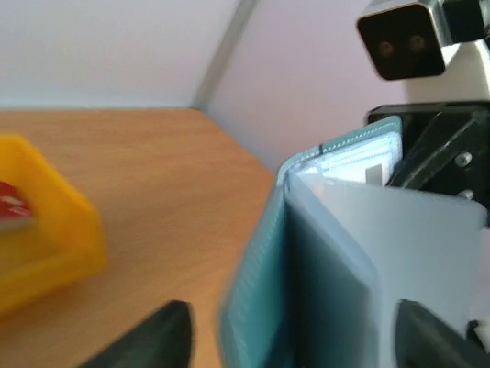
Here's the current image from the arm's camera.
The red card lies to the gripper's left.
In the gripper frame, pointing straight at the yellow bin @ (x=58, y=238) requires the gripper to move down.
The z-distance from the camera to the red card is 40cm.
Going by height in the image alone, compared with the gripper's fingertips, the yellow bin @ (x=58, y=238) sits higher.
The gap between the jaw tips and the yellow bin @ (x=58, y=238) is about 40cm.
